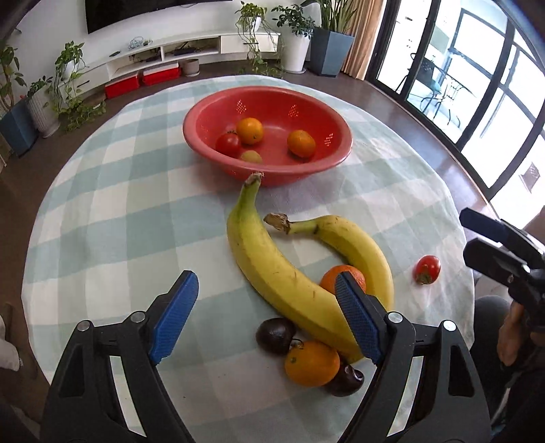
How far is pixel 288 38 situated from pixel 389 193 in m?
1.951

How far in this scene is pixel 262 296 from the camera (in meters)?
0.158

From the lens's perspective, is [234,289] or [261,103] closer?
[234,289]

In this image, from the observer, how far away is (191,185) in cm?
22.7

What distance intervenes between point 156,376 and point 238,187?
0.203m

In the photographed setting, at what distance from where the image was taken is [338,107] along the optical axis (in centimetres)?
37.9

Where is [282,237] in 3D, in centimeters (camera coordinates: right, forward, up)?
(1.7, 20.2, -1.8)

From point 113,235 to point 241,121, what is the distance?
205 mm

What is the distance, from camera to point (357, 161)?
0.281 meters

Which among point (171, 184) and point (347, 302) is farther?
point (171, 184)

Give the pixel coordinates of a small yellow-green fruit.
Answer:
[251, 157]

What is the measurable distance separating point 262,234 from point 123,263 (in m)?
0.138

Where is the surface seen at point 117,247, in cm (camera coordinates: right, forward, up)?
(-15.1, 17.4, -3.0)

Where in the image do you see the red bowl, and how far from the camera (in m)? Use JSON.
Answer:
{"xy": [290, 171], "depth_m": 0.171}

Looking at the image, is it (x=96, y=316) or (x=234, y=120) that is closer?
(x=96, y=316)

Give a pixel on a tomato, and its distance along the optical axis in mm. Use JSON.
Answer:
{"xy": [227, 144], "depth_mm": 239}

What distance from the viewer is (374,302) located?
0.270ft

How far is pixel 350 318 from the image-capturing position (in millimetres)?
90

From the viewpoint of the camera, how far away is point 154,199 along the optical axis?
21.1 centimetres

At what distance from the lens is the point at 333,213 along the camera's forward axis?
0.731 feet
